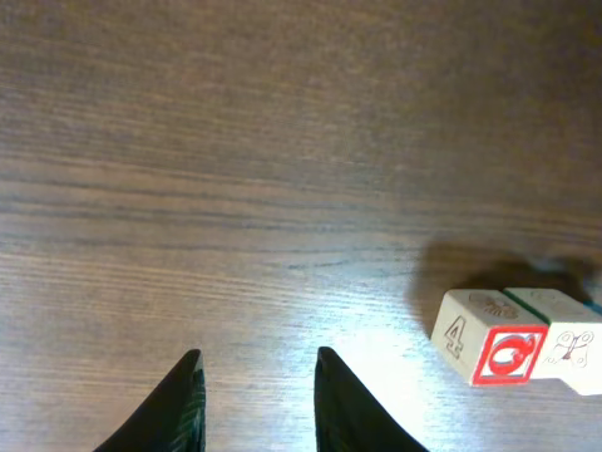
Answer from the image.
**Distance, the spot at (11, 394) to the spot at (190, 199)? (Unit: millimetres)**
112

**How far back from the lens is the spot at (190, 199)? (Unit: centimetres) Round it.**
15

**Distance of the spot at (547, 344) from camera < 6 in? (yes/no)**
No.

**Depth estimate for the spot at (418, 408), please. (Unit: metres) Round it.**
0.22

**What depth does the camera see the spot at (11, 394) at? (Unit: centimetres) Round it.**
16

